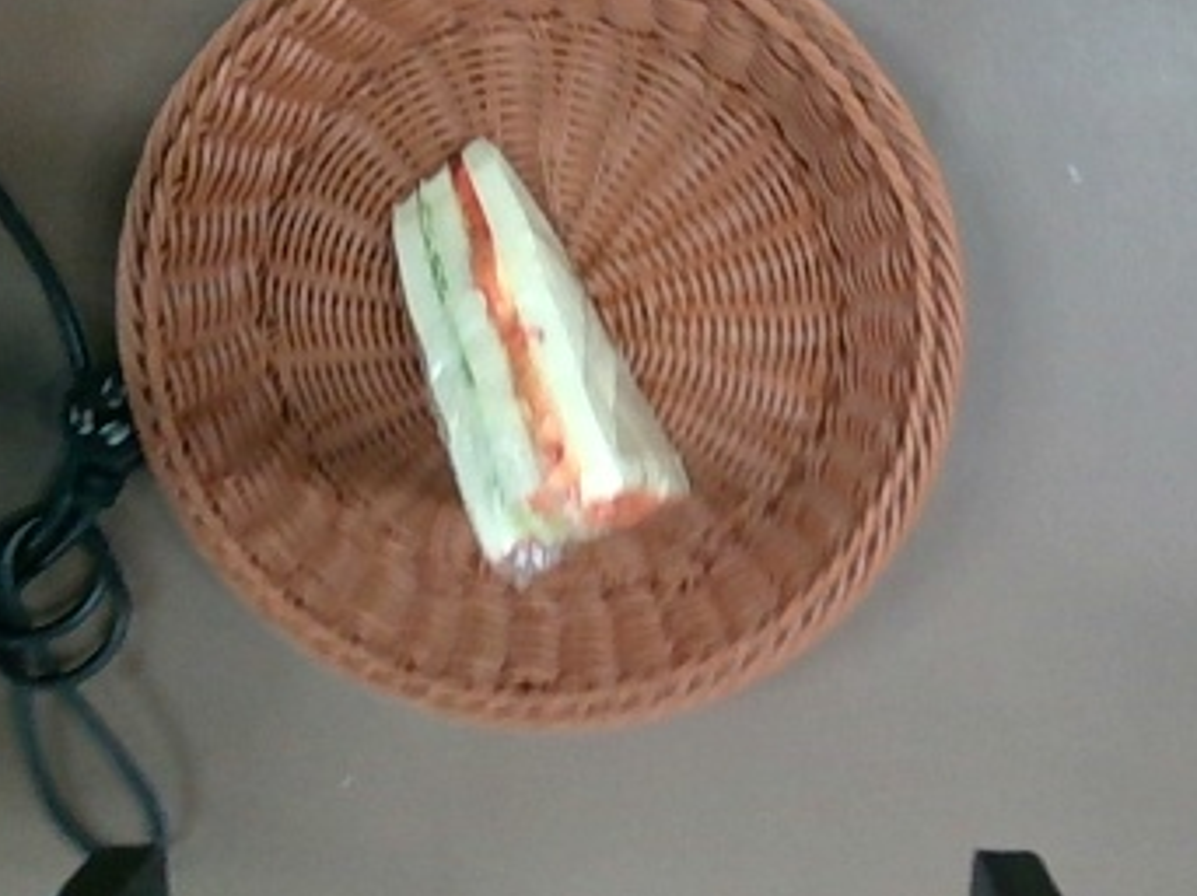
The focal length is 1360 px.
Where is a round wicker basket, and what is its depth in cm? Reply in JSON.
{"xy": [834, 173], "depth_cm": 47.9}
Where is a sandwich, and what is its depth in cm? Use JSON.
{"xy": [533, 372], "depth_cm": 43.0}
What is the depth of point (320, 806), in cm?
58.4
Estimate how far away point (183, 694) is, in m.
0.572
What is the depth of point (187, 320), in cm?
48.7
